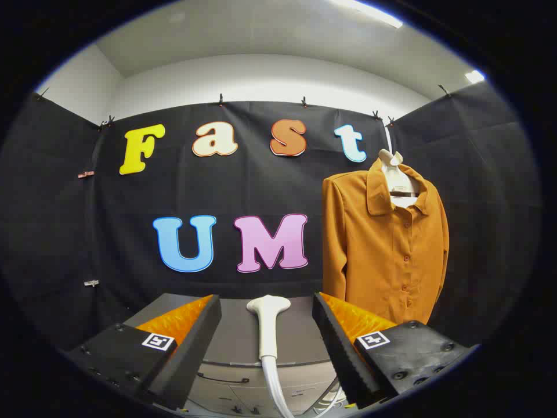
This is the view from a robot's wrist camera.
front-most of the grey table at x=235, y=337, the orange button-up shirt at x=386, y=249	The grey table
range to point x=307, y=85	1.106 m
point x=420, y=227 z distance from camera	0.417 m
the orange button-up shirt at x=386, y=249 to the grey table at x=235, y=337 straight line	0.422 m
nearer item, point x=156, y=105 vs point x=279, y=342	Point x=279, y=342
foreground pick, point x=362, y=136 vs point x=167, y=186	Point x=167, y=186
